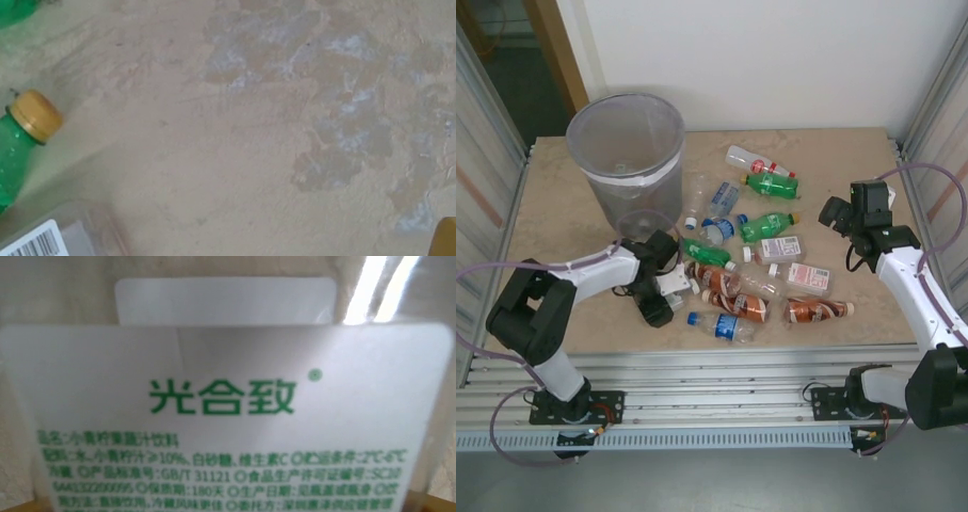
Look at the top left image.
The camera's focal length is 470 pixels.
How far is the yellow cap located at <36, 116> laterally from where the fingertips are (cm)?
9.2 left

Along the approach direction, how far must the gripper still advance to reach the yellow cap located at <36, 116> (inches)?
6.2

